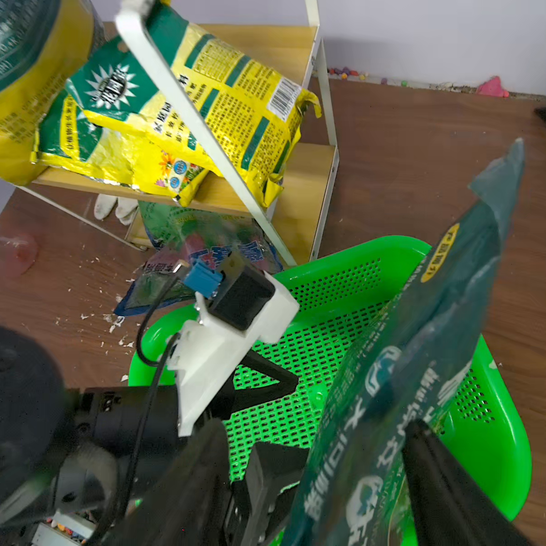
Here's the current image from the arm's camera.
1. Moving right, would the gripper be retreating from the green basket seen at x=343, y=285?
No
2. Does sliding the green basket seen at x=343, y=285 across to the glossy green-and-pink fertilizer bag seen at x=346, y=507 bring it closer to the camera or take it farther from the camera?
Closer
